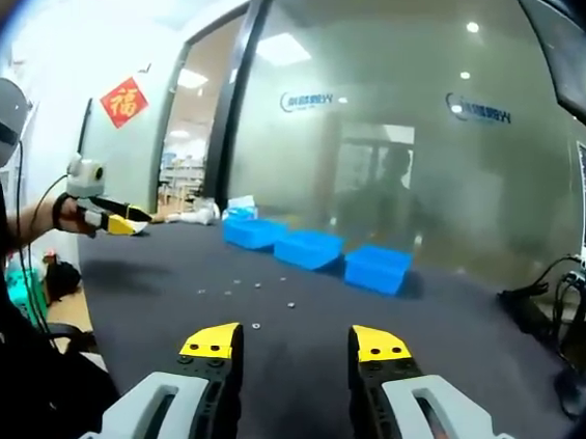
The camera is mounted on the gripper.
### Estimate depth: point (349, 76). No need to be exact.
approx. 0.68 meters

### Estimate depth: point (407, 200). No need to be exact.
approx. 0.61 meters

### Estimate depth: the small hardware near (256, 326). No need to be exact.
approx. 0.24 meters

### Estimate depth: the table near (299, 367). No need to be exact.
approx. 0.18 meters

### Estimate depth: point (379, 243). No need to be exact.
approx. 0.67 meters

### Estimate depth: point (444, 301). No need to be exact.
approx. 0.34 meters

